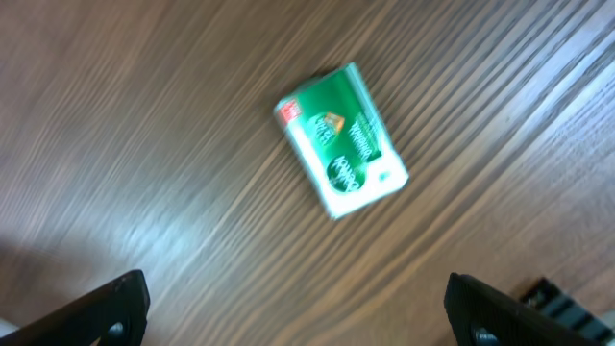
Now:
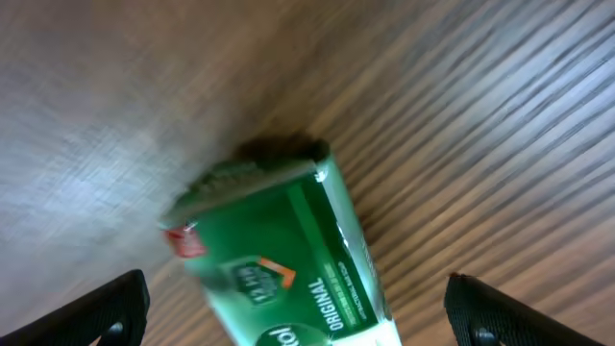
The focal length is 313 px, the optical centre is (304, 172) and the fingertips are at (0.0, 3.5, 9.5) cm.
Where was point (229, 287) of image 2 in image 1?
[311, 134]
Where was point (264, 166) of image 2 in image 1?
[324, 74]
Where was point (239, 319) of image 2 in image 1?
[318, 154]
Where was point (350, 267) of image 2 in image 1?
[370, 115]
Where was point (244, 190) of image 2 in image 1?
[318, 80]
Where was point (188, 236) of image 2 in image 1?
[291, 108]
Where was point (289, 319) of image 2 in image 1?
[343, 150]
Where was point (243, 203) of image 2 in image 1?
[318, 85]
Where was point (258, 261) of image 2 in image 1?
[327, 114]
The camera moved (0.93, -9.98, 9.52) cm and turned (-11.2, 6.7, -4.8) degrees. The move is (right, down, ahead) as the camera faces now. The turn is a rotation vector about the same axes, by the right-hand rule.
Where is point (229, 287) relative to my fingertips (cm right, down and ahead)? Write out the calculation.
In image 1: (311, 134)
Lens distortion: small
Corrected for the turn = (311, 134) rotated by (11.2, -6.7, 4.8) degrees = (280, 68)
Parallax in y = 68 − 287 = -219 px
Pixels from centre = 68 − 172 = -104 px
Depth = (focal length × move down − pixels from centre × move ahead) ÷ parallax = (313 × (-9.98) − (-104) × 9.52) ÷ (-219) = (-3123.74 − (-990.08)) ÷ (-219) = -2133.66 ÷ (-219) = 9.7 cm
Right of the camera = (x − centre x) × depth ÷ focal length = (229 − 304) × 9.7 ÷ 313 = -2.3 cm
Down from the camera = (y − centre y) × depth ÷ focal length = (287 − 172) × 9.7 ÷ 313 = 3.6 cm
From the fingertips = (right, down, depth) − fingertips = (-2.3, 3.6, 9.7) − (0.0, 3.5, 9.5) = (-2.3, 0.1, 0.2) cm
Between the fingers? maybe
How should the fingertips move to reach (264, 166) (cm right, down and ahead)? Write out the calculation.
In image 1: (324, 74)
Lens distortion: small
Corrected for the turn = (324, 74) rotated by (11.2, -6.7, 4.8) degrees = (299, 2)
Parallax in y = 2 − 166 = -164 px
Pixels from centre = 2 − 172 = -170 px
Depth = (focal length × move down − pixels from centre × move ahead) ÷ parallax = (313 × (-9.98) − (-170) × 9.52) ÷ (-164) = (-3123.74 − (-1618.4)) ÷ (-164) = -1505.34 ÷ (-164) = 9.2 cm
Right of the camera = (x − centre x) × depth ÷ focal length = (264 − 304) × 9.2 ÷ 313 = -1.2 cm
Down from the camera = (y − centre y) × depth ÷ focal length = (166 − 172) × 9.2 ÷ 313 = -0.2 cm
From the fingertips = (right, down, depth) − fingertips = (-1.2, -0.2, 9.2) − (0.0, 3.5, 9.5) = (-1.2, -3.7, -0.3) cm
Between the fingers? no
